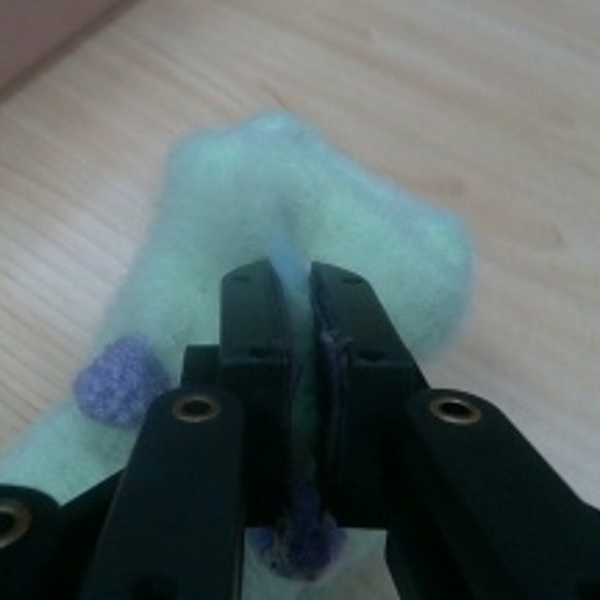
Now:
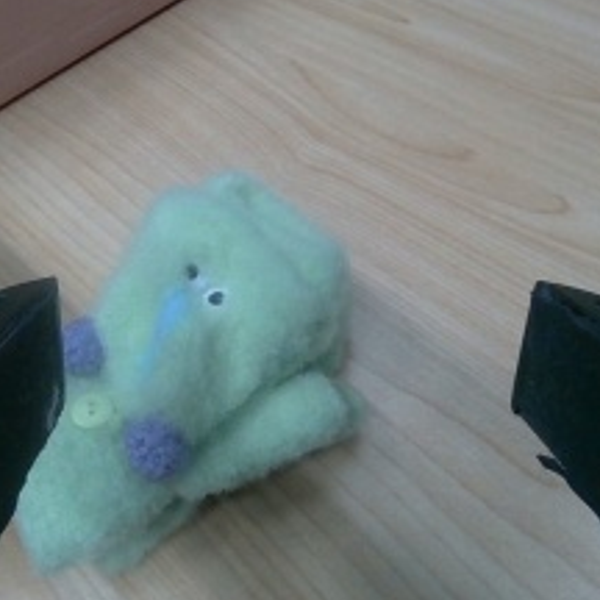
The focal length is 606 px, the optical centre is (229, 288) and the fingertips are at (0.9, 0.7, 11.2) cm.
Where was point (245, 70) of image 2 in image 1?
[213, 95]
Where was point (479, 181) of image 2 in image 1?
[476, 216]
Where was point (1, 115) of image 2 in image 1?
out of view
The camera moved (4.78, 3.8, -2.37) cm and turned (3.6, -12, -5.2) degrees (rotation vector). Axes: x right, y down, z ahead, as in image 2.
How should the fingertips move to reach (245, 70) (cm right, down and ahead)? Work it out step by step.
Match in image 1: (213, 95)
Lens distortion: small
Without the rotation = (213, 95) rotated by (-3.6, 12, 5.2) degrees = (356, 138)
Disparity in x = 356 − 245 = 111 px
Pixels from centre = 356 − 229 = 127 px
Depth = (focal length × move right − pixels from centre × move ahead) ÷ disparity = (606 × 4.78 − 127 × (-2.37)) ÷ 111 = (2896.68 − (-300.99)) ÷ 111 = 3197.67 ÷ 111 = 28.8 cm
Right of the camera = (x − centre x) × depth ÷ focal length = (245 − 229) × 28.8 ÷ 606 = 0.8 cm
Down from the camera = (y − centre y) × depth ÷ focal length = (70 − 288) × 28.8 ÷ 606 = -10.4 cm
From the fingertips = (right, down, depth) − fingertips = (0.8, -10.4, 28.8) − (0.9, 0.7, 11.2) = (-0.1, -11.1, 17.6) cm
Between the fingers? no
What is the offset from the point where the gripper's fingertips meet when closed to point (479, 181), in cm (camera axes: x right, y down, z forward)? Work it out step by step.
Match in image 1: (476, 216)
Lens distortion: small
Without the rotation = (476, 216) rotated by (-3.6, 12, 5.2) degrees = (643, 280)
Disparity in x = 643 − 479 = 164 px
Pixels from centre = 643 − 229 = 414 px
Depth = (focal length × move right − pixels from centre × move ahead) ÷ disparity = (606 × 4.78 − 414 × (-2.37)) ÷ 164 = (2896.68 − (-981.18)) ÷ 164 = 3877.86 ÷ 164 = 23.6 cm
Right of the camera = (x − centre x) × depth ÷ focal length = (479 − 229) × 23.6 ÷ 606 = 9.7 cm
Down from the camera = (y − centre y) × depth ÷ focal length = (181 − 288) × 23.6 ÷ 606 = -4.2 cm
From the fingertips = (right, down, depth) − fingertips = (9.7, -4.2, 23.6) − (0.9, 0.7, 11.2) = (8.8, -4.9, 12.4) cm
Between the fingers? no
